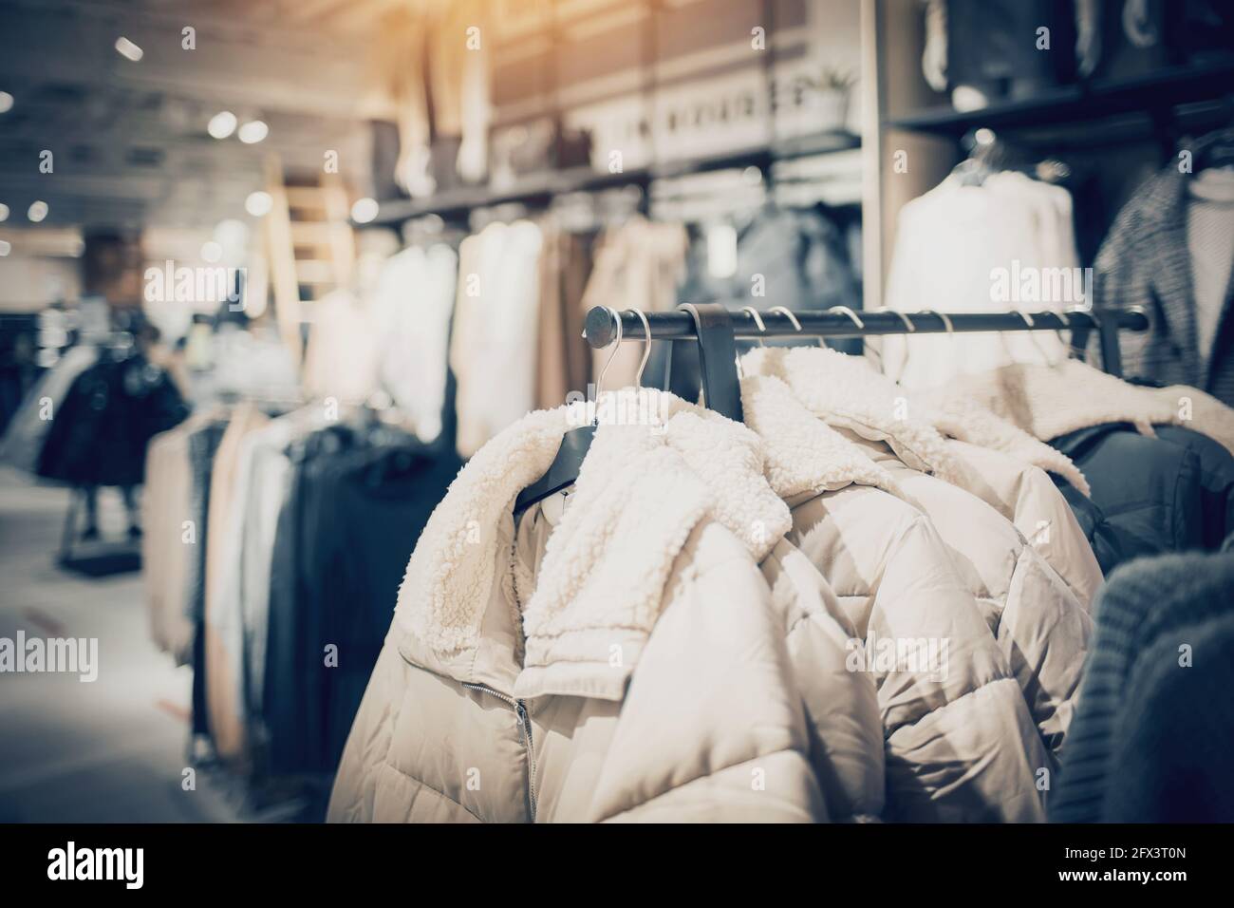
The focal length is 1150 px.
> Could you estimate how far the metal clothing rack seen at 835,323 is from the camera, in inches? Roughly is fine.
55
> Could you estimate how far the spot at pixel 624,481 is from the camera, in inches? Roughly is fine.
46
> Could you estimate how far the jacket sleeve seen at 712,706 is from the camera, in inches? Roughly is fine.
41
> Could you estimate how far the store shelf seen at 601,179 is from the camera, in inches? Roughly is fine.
130
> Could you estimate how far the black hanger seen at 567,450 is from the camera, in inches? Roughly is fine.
49
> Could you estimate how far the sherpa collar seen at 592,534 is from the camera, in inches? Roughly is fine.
45
